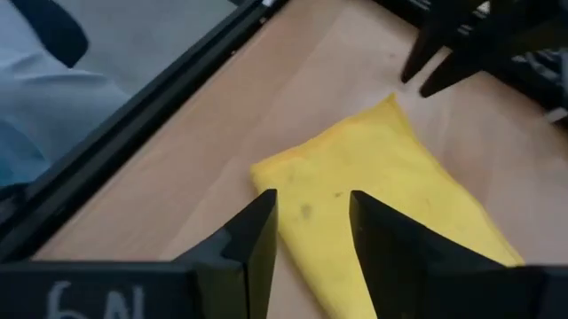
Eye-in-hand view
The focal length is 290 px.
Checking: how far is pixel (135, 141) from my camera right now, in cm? Roughly 17.9 cm.
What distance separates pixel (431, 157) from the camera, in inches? It's roughly 9.6 in from the lens.
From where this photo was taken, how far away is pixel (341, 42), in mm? Estimated at 279 mm.
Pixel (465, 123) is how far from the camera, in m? Roughly 0.278 m from the viewpoint.
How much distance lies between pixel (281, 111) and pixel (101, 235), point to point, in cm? 14.1 cm
